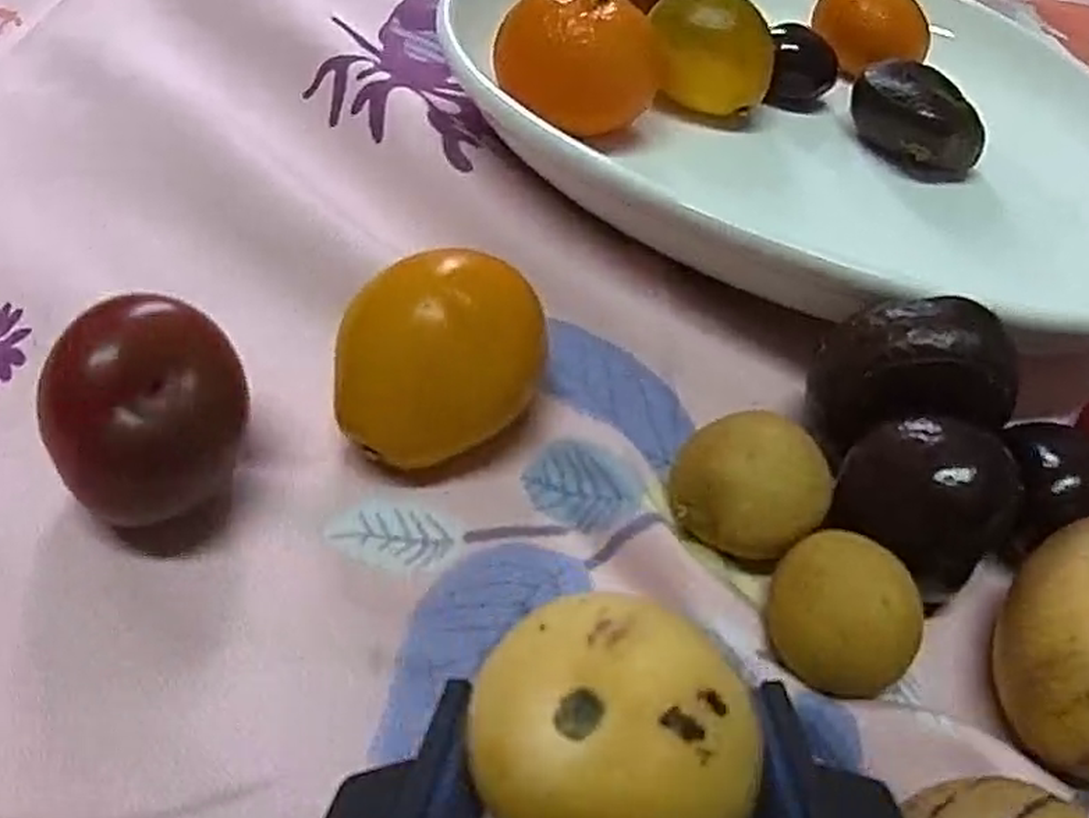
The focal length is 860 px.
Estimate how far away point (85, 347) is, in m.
0.122
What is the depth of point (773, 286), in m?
0.173
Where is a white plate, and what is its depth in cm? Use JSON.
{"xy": [1031, 213], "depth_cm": 24.7}
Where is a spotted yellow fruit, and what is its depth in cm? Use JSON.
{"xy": [613, 764], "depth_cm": 9.2}
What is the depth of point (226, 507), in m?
0.147
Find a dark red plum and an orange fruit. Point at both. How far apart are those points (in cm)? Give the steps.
Dark red plum: at (142, 411), depth ≈ 12.5 cm
Orange fruit: at (439, 360), depth ≈ 14.3 cm
Difference across the image ≈ 4.8 cm
Depth difference = 14.3 − 12.5 = 1.8 cm
Total distance = √(difference across the image² + depth difference²) = √(4.8² + 1.8²) = 5.1 cm
